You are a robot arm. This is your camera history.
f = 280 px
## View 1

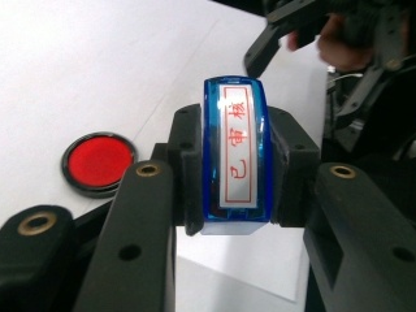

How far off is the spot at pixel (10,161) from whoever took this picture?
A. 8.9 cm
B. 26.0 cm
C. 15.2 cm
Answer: B. 26.0 cm
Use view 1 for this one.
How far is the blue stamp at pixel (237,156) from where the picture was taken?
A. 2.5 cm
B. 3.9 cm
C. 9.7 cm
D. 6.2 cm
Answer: C. 9.7 cm
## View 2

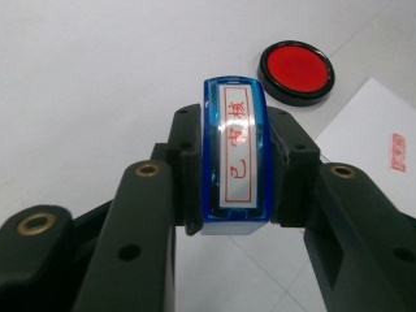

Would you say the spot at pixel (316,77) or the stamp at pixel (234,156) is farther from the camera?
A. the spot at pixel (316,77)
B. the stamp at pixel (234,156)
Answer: A. the spot at pixel (316,77)
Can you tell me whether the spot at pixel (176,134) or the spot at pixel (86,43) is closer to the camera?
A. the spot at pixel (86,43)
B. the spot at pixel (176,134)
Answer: B. the spot at pixel (176,134)
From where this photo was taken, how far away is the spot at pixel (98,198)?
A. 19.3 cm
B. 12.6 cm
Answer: A. 19.3 cm
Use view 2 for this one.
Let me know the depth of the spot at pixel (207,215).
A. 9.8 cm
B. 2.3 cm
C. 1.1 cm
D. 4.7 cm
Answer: A. 9.8 cm
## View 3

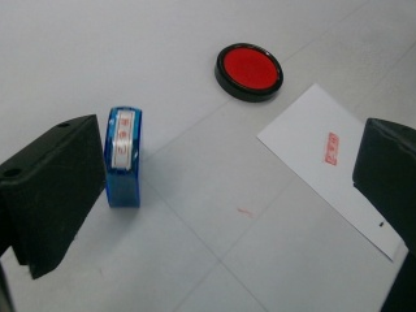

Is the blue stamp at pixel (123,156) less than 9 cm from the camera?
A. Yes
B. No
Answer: B. No
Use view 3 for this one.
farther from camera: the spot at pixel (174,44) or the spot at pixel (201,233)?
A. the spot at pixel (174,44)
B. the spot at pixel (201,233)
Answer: A. the spot at pixel (174,44)
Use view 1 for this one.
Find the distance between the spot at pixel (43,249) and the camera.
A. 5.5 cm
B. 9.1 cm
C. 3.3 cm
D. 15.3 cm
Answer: A. 5.5 cm
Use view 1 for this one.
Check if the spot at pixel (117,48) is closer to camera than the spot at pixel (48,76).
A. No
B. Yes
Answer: A. No
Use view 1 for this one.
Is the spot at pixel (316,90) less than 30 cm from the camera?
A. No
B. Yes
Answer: A. No
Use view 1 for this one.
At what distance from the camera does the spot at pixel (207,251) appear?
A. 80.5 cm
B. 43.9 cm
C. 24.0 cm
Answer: C. 24.0 cm
